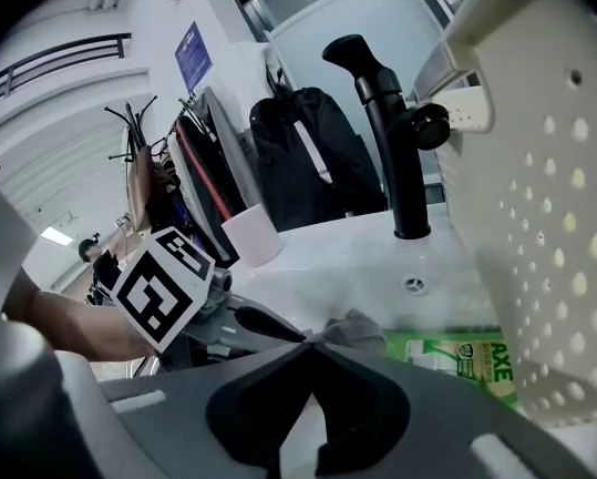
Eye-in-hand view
depth check: the surface at <292, 263> vs the surface at <300, 216>, which is farther Answer: surface at <300, 216>
I need to know if the surface at <253, 278> is closer than 70 cm to the camera. Answer: yep
Give the depth of the surface at <317, 210> relative to the camera. Report lengths in centimeters. Just the number. Answer: 43.1
Guess how far the surface at <278, 215> is from the lens. Report lengths in centimeters. Just the number. Answer: 47.0
From this vantage point, how far off is the surface at <218, 203>? Report lengths in centimeters. Just the number. Answer: 64.5
Please tell me the depth of the surface at <174, 154> as seen from the camera. Report lengths in centimeters. Just the number. Answer: 63.6
Distance of the surface at <300, 216> relative to the surface at <278, 215>? Report lengths in centimeters. Just the number. Answer: 6.8
